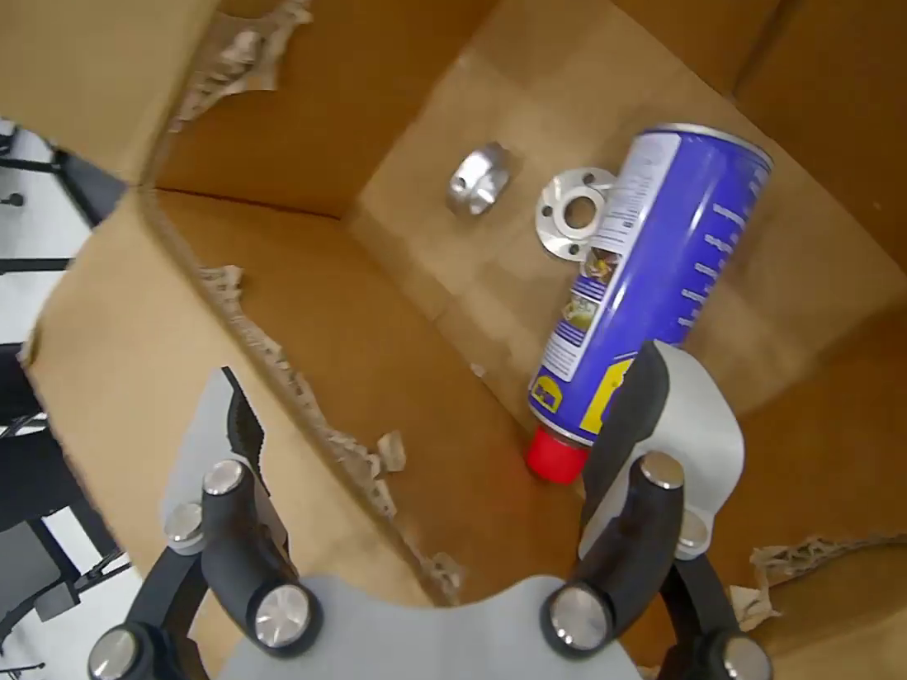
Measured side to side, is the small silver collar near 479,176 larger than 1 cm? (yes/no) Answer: Yes.
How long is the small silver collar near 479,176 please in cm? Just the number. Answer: 5
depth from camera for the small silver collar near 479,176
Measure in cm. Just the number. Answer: 25
